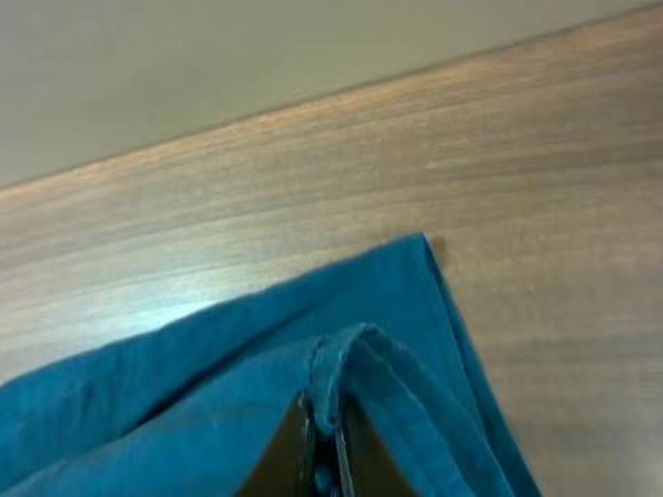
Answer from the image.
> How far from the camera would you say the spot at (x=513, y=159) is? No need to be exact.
About 31 centimeters from the camera.
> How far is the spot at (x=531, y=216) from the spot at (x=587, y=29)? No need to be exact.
approx 15 centimeters
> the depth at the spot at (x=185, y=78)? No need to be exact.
Roughly 35 centimeters.
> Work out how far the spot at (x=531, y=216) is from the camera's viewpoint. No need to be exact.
Close to 30 centimeters.
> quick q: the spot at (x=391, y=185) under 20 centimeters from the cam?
no
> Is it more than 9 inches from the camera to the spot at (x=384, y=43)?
yes
